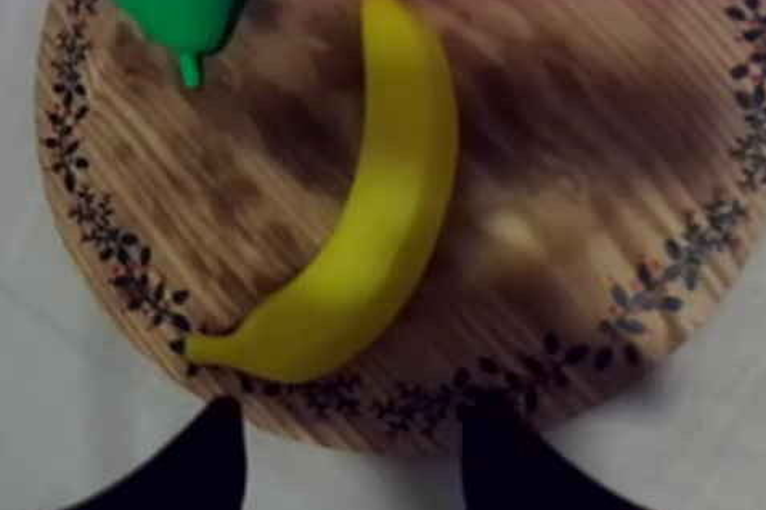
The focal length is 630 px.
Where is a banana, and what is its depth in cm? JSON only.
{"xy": [387, 212], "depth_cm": 18.5}
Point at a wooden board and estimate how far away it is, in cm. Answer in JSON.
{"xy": [593, 190], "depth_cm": 20.1}
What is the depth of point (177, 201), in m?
0.23
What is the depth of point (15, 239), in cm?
25.7
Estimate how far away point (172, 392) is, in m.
0.25
